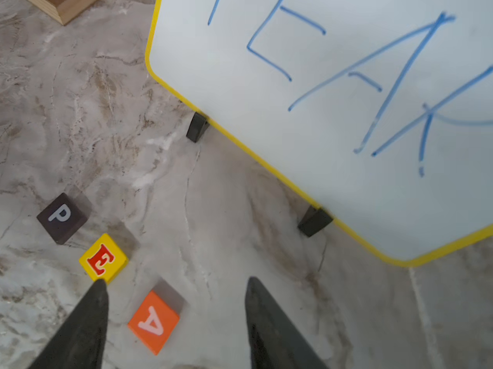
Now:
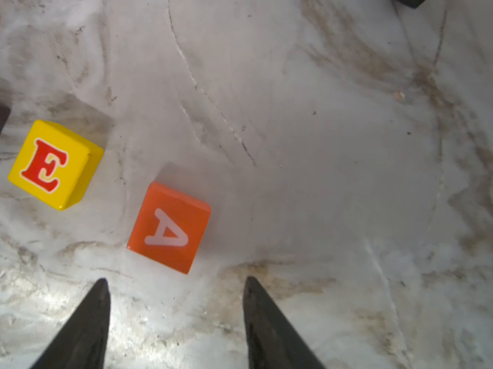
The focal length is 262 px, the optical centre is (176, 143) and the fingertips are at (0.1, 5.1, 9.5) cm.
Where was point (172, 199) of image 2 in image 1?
[160, 303]
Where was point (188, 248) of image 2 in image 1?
[161, 337]
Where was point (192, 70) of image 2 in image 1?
[190, 231]
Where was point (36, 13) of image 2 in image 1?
[119, 174]
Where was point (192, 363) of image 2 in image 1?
out of view
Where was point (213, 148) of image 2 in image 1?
[190, 280]
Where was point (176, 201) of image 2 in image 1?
[162, 305]
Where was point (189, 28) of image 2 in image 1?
[193, 208]
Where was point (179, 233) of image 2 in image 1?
[159, 325]
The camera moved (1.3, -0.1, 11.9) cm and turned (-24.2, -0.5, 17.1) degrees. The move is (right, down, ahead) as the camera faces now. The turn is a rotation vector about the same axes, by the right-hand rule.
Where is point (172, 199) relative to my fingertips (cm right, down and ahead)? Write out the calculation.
Match in image 1: (160, 303)
Lens distortion: small, but non-square pixels can throw off triangulation
Depth by eye ≈ 11.6 cm
Right of the camera ≈ -0.2 cm
Down from the camera ≈ 2.3 cm
From the fingertips = (right, down, depth) - fingertips = (-0.2, 2.3, 11.6) - (0.1, 5.1, 9.5) = (-0.3, -2.8, 2.1) cm
Is that point where the fingertips would close? no
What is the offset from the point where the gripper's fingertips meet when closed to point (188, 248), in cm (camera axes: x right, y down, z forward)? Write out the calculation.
Match in image 1: (161, 337)
Lens distortion: small, but non-square pixels can throw off triangulation
Depth by eye ≈ 11.5 cm
Right of the camera ≈ 0.5 cm
Down from the camera ≈ 4.3 cm
From the fingertips = (right, down, depth) - fingertips = (0.5, 4.3, 11.5) - (0.1, 5.1, 9.5) = (0.4, -0.8, 2.0) cm
Is that point where the fingertips would close? no
